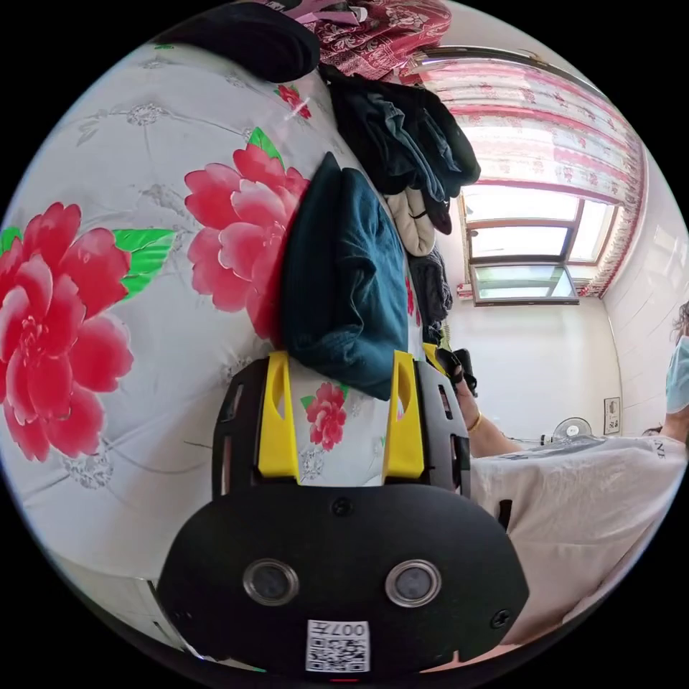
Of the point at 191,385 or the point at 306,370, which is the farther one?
the point at 306,370

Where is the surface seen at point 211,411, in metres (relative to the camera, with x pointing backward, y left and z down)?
(-0.100, 0.080, 0.036)

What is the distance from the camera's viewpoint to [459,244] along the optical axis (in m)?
1.616

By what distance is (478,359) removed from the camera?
80.71 inches

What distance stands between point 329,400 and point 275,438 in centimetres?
14.2

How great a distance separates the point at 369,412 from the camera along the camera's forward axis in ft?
0.975

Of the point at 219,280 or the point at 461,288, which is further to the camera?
the point at 461,288

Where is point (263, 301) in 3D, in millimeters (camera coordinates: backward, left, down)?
(-140, 61, -36)

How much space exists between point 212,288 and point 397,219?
579mm

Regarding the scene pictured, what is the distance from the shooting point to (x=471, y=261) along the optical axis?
200.3 centimetres

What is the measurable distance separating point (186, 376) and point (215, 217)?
0.335ft

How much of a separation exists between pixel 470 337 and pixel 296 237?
8.212ft

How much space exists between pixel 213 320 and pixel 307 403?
0.109m

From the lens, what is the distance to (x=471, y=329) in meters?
2.153

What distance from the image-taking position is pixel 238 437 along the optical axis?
0.068 meters

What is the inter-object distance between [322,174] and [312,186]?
0.108 feet

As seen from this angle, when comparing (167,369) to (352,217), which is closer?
(167,369)

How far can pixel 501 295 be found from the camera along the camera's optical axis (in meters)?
1.947

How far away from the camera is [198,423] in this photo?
0.302 ft

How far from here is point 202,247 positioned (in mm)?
95

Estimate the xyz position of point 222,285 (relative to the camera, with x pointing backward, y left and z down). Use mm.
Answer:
(-111, 79, -41)

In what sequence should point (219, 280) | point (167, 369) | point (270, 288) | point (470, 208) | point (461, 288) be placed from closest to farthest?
point (167, 369)
point (219, 280)
point (270, 288)
point (470, 208)
point (461, 288)

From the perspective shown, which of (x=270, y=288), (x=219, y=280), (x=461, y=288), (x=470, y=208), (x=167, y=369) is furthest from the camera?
(x=461, y=288)
